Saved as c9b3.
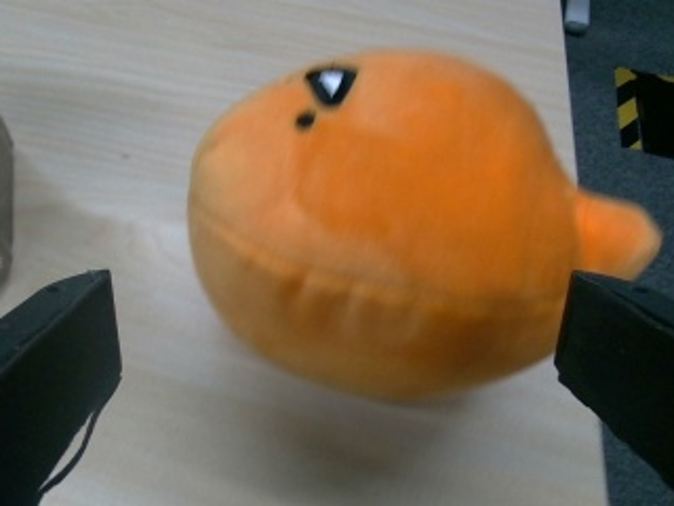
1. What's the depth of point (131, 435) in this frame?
about 17.4 centimeters
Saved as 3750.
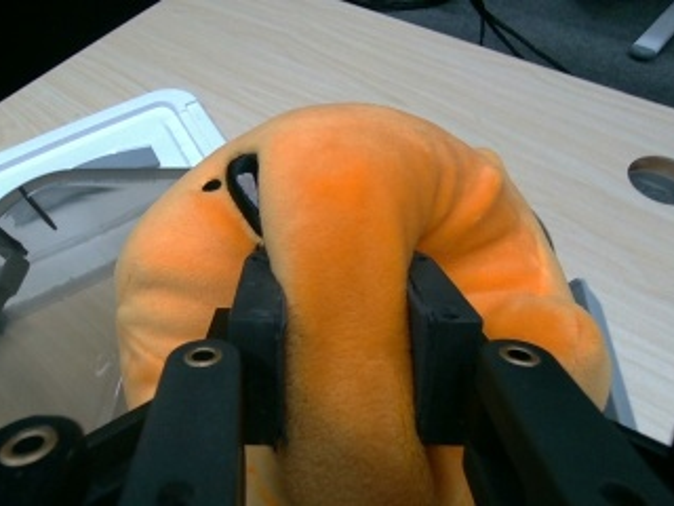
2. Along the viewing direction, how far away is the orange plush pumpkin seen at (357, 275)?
about 8.5 centimeters
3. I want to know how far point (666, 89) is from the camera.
about 134.6 centimeters
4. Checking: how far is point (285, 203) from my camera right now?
about 8.9 centimeters
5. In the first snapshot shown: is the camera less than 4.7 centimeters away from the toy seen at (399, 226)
no
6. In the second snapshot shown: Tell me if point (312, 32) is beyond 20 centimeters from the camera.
yes
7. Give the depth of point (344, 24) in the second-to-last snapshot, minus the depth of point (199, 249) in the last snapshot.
23.2 centimeters
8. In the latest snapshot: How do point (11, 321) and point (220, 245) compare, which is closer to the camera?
point (220, 245)
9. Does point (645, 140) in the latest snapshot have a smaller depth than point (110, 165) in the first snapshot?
no
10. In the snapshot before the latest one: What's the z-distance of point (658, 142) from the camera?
about 122.1 centimeters
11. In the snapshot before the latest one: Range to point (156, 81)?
about 28.1 centimeters
